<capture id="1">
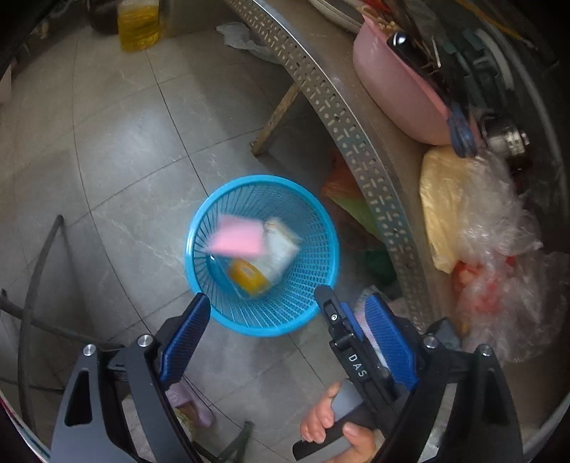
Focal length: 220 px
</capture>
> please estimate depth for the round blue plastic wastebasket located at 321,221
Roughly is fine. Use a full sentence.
The z-distance from the camera to the round blue plastic wastebasket located at 321,221 is 37 cm.
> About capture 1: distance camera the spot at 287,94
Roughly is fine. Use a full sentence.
Measured from the camera, the spot at 287,94 is 30 cm away.
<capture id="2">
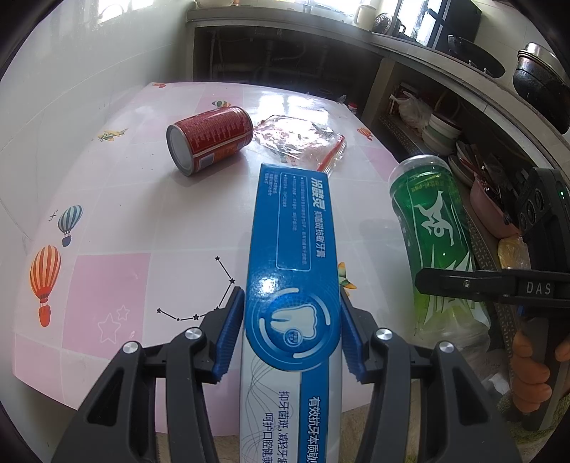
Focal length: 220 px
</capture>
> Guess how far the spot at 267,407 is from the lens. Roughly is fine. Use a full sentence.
From the look of it, the spot at 267,407 is 7 cm from the camera.
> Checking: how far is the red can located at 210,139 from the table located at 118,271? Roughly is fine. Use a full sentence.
The 3D distance between the red can located at 210,139 and the table located at 118,271 comes to 16 cm.
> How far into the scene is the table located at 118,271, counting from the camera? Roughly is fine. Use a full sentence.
Along the camera's viewing axis, the table located at 118,271 is 15 cm out.
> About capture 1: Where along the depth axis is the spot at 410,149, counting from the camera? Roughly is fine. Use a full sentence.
The range from the camera to the spot at 410,149 is 26 cm.
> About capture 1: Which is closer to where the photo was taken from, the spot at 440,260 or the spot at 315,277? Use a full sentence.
For the spot at 440,260 versus the spot at 315,277, closer to the camera is the spot at 440,260.
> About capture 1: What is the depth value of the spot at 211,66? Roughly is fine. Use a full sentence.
In camera coordinates, the spot at 211,66 has a depth of 50 cm.
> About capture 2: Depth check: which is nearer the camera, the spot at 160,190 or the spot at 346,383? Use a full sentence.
Of the spot at 346,383 and the spot at 160,190, the one nearer the lens is the spot at 346,383.
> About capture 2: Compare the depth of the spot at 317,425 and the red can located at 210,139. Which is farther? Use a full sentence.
Ranking the spot at 317,425 and the red can located at 210,139 by depth, the farther comes out as the red can located at 210,139.
